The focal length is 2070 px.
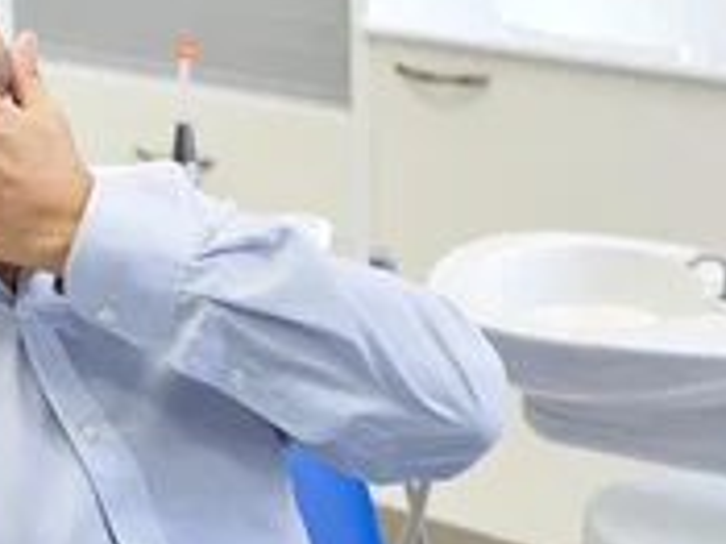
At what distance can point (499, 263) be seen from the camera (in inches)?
83.9

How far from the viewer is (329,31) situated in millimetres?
2736

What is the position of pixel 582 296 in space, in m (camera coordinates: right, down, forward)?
(0.23, 0.03, 2.17)

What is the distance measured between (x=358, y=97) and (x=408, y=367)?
1438mm

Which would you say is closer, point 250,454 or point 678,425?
point 250,454

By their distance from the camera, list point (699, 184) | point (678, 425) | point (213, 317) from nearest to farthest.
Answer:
point (213, 317) < point (678, 425) < point (699, 184)

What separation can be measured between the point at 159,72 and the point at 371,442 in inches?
65.6

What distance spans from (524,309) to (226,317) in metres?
0.90

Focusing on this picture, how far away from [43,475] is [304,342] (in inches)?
7.0

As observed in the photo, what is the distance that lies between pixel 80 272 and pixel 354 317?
7.0 inches

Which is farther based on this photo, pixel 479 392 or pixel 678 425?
pixel 678 425

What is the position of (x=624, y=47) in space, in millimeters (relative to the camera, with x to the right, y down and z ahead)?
(319, -273, 2523)

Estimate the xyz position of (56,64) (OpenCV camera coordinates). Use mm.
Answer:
(-452, -305, 3031)

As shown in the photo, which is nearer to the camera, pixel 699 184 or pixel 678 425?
pixel 678 425

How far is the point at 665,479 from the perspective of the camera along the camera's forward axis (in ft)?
7.15

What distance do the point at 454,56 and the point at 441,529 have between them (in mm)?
734

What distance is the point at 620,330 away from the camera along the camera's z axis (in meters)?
2.01

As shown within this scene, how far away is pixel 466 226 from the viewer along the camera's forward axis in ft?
8.76

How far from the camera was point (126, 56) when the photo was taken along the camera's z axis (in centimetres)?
296

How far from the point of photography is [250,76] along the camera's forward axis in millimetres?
2840

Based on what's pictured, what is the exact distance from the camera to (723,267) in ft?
6.73

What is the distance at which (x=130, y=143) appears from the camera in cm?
297

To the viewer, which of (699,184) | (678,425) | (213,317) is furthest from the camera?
(699,184)
